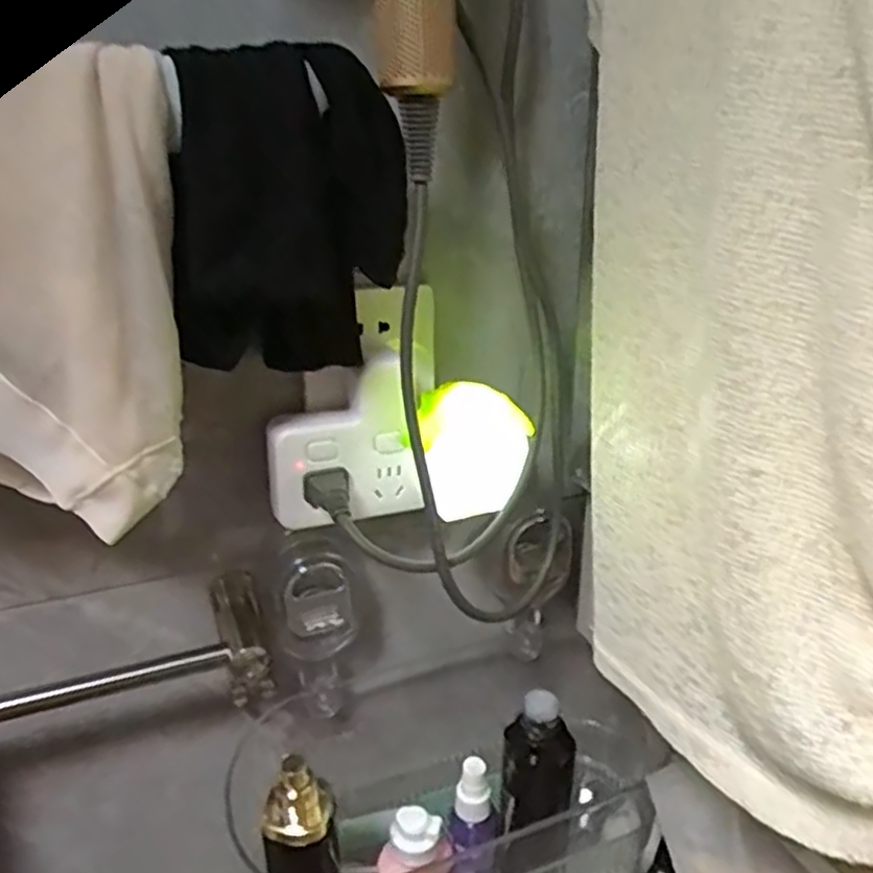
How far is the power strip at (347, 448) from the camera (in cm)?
46.2
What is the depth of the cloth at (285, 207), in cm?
40.0
